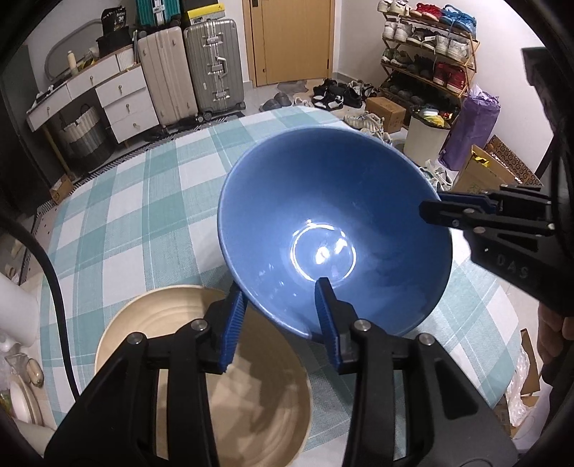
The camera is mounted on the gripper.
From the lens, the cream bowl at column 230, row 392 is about 0.150m away.
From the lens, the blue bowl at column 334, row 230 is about 0.205m away.
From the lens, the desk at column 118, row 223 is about 0.283m away.
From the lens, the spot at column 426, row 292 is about 0.128m away.
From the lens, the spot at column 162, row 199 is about 0.308m away.
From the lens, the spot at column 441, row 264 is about 0.130m away.
